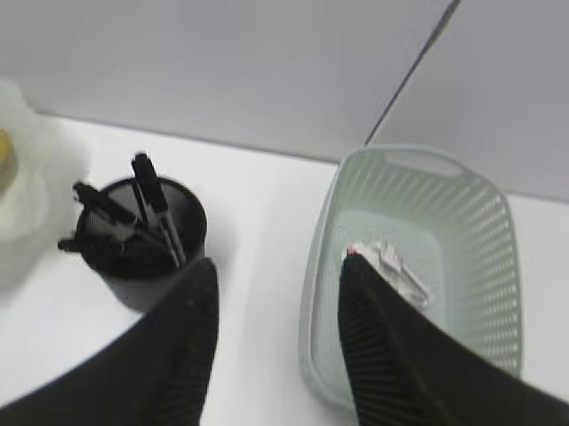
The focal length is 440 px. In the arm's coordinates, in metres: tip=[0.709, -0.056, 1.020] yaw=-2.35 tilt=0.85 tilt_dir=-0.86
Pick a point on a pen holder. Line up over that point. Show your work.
Pen holder: at (139, 279)
Spot straight below the gripper: (248, 355)
Offset right in the image ≈ -0.073 m
Offset up in the image ≈ 0.041 m
Image right, in the arm's axes = (cos(yaw), sin(yaw)) = (cos(-2.35), sin(-2.35)) = (-0.703, -0.711)
Image up, in the arm's axes = (-sin(yaw), cos(yaw)) = (0.711, -0.703)
Move = offset right × image right + offset up × image up = -0.073 × (-0.703, -0.711) + 0.041 × (0.711, -0.703) = (0.080, 0.023) m
Target = tip + move = (0.709, -0.056) + (0.080, 0.023) = (0.789, -0.033) m
Distance to move = √(0.080² + 0.023²) = 0.083 m
Lined up before moving (within 0.02 m)? 0.083 ≥ 0.02, so no
